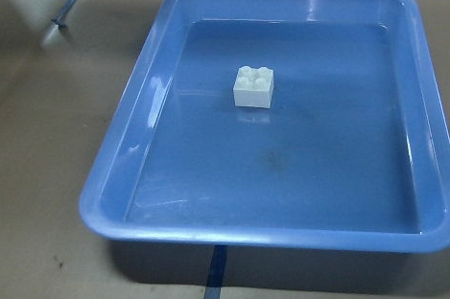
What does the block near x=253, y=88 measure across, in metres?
That'd be about 0.034 metres.
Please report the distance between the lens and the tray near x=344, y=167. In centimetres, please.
It's roughly 36.4 centimetres from the lens.
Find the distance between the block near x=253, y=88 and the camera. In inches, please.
Around 15.6 inches.
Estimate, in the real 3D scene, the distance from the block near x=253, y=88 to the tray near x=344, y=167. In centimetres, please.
I get 11.0 centimetres.
